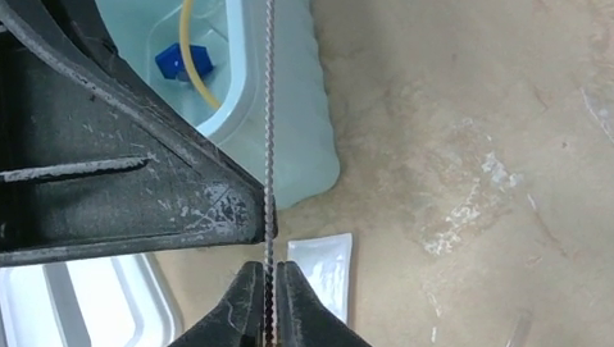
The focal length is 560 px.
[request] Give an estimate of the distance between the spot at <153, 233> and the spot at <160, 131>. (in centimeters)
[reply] about 2.7 cm
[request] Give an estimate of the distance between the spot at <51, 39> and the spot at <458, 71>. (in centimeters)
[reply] about 31.5 cm
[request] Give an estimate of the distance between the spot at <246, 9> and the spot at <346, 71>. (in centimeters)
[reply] about 14.9 cm
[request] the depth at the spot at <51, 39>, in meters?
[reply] about 0.143 m
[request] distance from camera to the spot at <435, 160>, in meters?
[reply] about 0.387 m
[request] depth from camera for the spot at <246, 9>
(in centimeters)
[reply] about 33.3 cm
